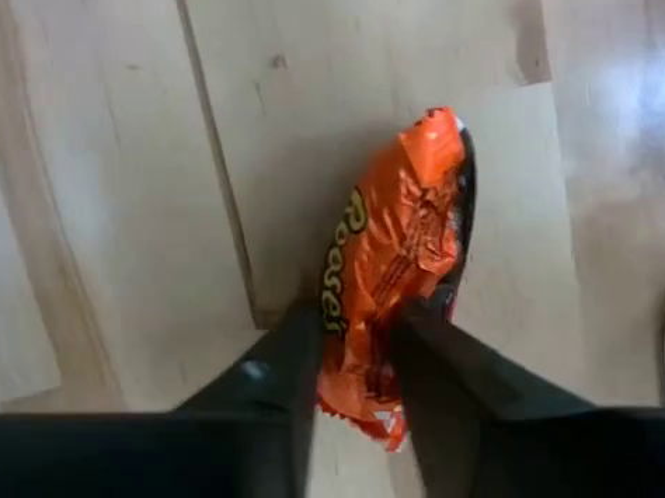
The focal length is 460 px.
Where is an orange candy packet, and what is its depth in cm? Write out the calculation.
Position in the image: (396, 253)
Endpoints: (342, 416), (446, 108)
Size in the image = sqrt((446 - 342)**2 + (416 - 108)**2) = 325 px
Physical size ~ 6.7 cm
Distance from the camera = focal length * physical size / size in the image = 460 * 6.7 / 325 = 9.5 cm
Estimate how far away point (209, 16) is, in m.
0.097
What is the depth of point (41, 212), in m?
0.094
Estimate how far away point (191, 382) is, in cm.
10.5
